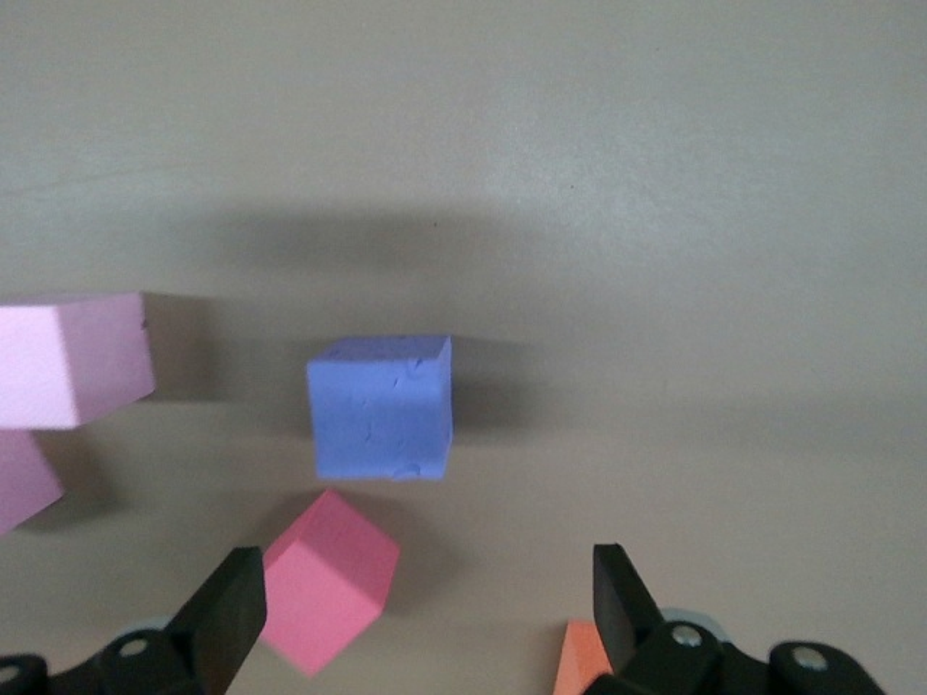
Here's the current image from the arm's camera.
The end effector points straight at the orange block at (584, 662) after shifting 0.080 meters to the right and 0.137 meters down.
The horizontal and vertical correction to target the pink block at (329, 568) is 0.058 meters to the left and 0.066 meters down.
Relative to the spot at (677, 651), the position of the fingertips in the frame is higher.
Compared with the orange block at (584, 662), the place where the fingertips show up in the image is higher.
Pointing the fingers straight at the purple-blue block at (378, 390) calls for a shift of 0.029 meters to the left and 0.029 meters up.
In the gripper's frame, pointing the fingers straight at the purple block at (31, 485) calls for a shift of 0.245 meters to the left and 0.039 meters down.
